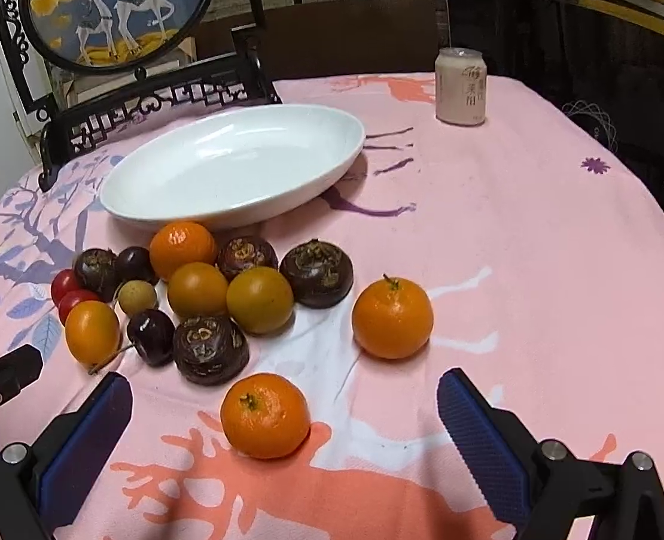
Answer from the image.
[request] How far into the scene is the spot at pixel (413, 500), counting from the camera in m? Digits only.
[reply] 0.128
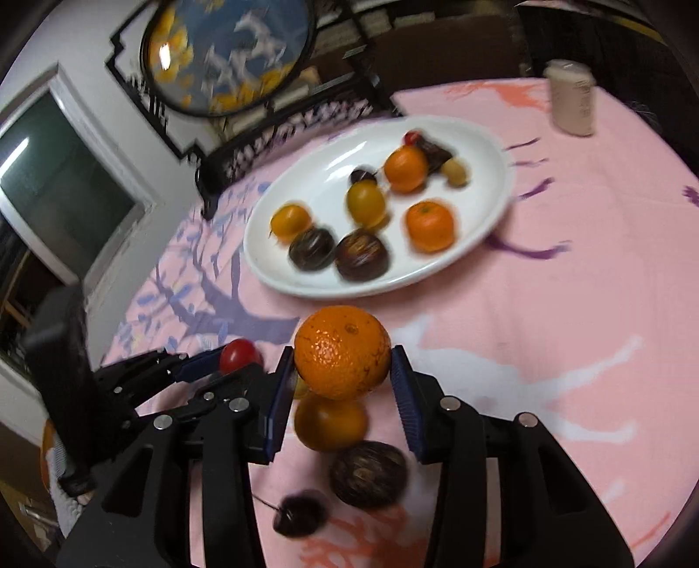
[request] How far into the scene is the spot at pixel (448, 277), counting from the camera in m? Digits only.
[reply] 0.173
